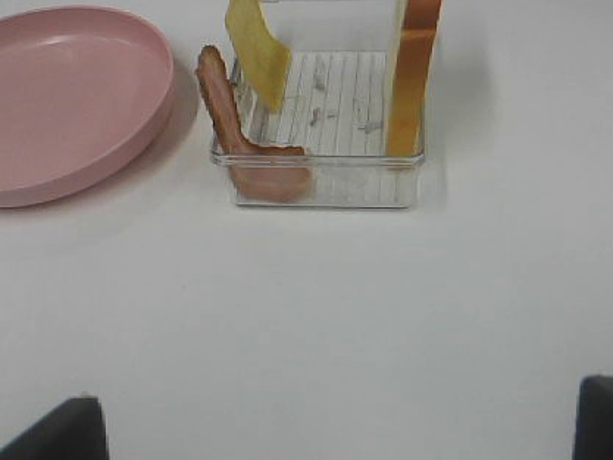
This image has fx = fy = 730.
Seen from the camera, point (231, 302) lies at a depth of 437 mm.
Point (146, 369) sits 411 mm from the camera.
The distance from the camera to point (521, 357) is 394 mm.
